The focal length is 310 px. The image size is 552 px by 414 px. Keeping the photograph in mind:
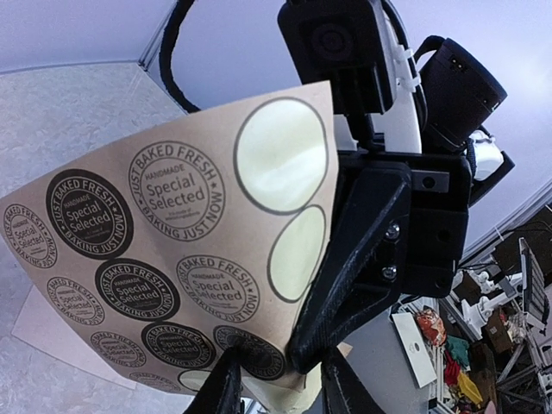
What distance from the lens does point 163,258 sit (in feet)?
0.244

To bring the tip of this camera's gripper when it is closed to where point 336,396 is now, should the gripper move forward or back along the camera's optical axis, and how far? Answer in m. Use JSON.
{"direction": "back", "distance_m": 0.024}

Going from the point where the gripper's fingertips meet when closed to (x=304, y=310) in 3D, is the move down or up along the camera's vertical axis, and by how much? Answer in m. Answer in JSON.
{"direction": "up", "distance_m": 0.020}

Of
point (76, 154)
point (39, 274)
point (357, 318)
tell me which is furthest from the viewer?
point (76, 154)

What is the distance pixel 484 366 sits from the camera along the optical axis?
2483 mm

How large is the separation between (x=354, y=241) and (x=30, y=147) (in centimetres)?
52.2

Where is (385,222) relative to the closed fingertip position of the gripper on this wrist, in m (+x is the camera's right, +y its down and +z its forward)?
(0.037, -0.046, 0.009)

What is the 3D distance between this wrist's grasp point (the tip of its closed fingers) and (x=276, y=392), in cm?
1.3

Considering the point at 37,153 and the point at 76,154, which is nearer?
the point at 37,153

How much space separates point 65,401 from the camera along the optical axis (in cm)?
22.6

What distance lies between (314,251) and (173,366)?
75mm

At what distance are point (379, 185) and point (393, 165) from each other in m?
0.016

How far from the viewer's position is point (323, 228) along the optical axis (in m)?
0.084

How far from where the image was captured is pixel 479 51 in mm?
497

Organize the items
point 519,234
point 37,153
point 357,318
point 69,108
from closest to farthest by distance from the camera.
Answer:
point 357,318 → point 37,153 → point 69,108 → point 519,234

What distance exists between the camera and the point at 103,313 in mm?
90

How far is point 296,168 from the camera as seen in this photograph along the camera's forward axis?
0.226ft

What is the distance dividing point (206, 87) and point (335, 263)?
0.794 metres

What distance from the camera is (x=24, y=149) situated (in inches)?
14.40

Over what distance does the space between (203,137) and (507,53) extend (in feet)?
2.414

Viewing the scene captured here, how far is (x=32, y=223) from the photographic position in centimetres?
7.0

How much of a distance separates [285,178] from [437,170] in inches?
3.50

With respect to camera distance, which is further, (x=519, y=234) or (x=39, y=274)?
(x=519, y=234)

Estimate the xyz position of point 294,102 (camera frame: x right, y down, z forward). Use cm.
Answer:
(0.4, -2.3, 6.3)

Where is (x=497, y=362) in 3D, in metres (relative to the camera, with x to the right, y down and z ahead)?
(2.572, 1.811, 2.583)

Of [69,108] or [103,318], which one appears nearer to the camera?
[103,318]

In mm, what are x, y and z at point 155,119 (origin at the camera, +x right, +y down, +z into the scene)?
(-278, -202, 644)
